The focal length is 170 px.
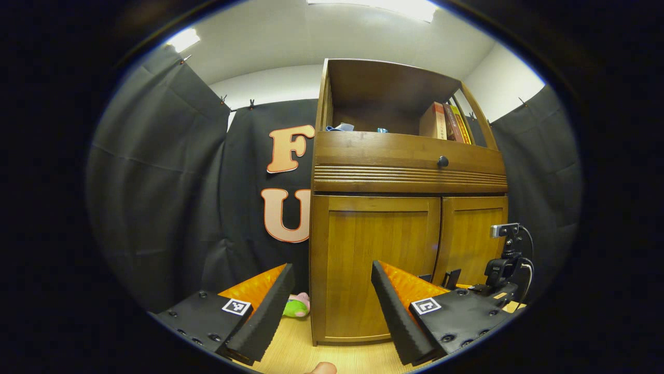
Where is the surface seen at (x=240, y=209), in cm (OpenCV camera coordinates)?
(-50.6, 12.6, 81.8)

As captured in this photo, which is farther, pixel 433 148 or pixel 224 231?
pixel 224 231

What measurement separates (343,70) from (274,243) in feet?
3.21

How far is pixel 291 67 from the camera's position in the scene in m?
1.48

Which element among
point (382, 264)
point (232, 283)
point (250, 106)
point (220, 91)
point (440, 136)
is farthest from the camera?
point (220, 91)

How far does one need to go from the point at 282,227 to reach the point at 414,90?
0.97 metres

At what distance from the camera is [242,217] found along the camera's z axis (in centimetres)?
81.7

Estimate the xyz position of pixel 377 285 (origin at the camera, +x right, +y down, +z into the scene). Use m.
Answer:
(0.040, 0.095, 0.118)

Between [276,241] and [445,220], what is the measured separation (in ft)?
2.54

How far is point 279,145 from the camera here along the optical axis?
0.85 m

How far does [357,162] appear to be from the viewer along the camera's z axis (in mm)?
321

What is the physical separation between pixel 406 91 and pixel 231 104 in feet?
4.34

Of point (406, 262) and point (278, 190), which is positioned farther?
point (278, 190)

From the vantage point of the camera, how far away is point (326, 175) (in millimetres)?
320

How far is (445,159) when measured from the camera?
289 mm

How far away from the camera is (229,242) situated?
0.75 m

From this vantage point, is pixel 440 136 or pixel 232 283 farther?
pixel 232 283

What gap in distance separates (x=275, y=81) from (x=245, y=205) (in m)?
1.47

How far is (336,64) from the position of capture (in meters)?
0.47

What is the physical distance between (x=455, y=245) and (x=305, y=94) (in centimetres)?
136.5

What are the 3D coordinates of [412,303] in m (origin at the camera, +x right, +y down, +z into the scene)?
(0.047, 0.074, 0.066)

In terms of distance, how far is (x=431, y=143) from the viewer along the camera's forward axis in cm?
31.6

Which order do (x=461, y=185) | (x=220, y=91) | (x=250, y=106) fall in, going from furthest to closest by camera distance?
(x=220, y=91) → (x=250, y=106) → (x=461, y=185)
